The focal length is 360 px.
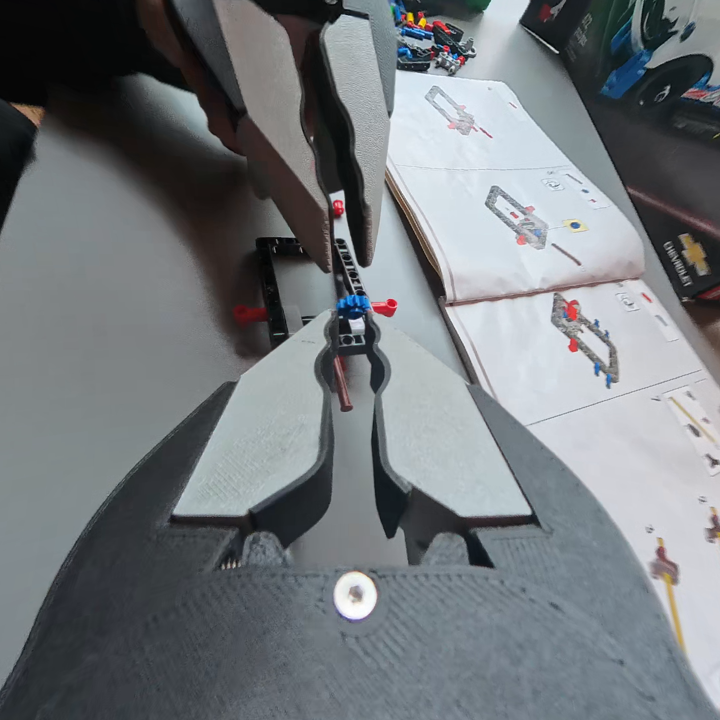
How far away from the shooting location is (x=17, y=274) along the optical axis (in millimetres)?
172

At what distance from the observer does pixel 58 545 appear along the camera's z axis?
137mm

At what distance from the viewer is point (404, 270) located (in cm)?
23.9

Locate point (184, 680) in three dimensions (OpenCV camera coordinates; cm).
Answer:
(-2.1, 3.8, 4.3)

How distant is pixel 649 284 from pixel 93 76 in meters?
0.441

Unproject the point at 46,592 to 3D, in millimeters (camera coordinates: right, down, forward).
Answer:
(-113, 84, 130)

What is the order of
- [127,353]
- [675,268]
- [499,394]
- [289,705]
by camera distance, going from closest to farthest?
1. [289,705]
2. [127,353]
3. [499,394]
4. [675,268]

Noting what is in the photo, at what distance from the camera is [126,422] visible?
0.522ft

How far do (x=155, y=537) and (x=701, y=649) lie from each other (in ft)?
0.857

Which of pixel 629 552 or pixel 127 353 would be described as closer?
pixel 629 552

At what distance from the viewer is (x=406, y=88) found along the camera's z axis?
328 mm

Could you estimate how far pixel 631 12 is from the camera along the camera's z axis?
0.361 metres

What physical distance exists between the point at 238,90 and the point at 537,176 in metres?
0.284

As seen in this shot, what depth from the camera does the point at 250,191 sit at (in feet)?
0.761

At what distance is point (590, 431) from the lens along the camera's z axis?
219 mm

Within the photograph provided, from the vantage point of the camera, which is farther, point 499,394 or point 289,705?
point 499,394

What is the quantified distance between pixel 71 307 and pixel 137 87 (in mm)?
182

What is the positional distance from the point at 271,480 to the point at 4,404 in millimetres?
155

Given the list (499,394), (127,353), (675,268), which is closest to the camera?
(127,353)

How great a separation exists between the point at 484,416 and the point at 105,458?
0.155 m

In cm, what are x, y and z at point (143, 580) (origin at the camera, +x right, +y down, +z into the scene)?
(-3.3, 3.4, 5.5)

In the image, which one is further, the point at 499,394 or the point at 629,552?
the point at 499,394

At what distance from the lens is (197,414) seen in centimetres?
8.5
